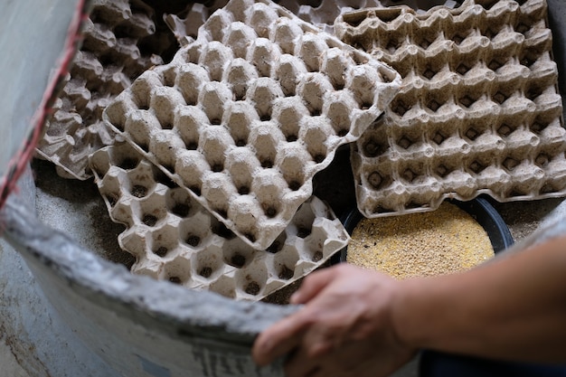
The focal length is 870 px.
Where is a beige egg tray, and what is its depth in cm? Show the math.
Location: (204, 237)
Edges: (103, 197), (318, 266)
Span in pixels = √((318 - 103)² + (266 - 197)²) = 226 px
Real span ≈ 31.0 cm
Distance = focal length × real span / span in pixels = 870 × 31.0 / 226 = 119.3 cm
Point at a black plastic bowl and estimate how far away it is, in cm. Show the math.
Location: (470, 208)
Edges: (344, 224), (504, 222)
Span in pixels = √((504 - 344)² + (224 - 222)²) = 160 px
Real span ≈ 23.4 cm
Distance = focal length × real span / span in pixels = 870 × 23.4 / 160 = 127.2 cm
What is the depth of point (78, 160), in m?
1.225
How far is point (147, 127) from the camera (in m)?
1.193
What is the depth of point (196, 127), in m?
1.189
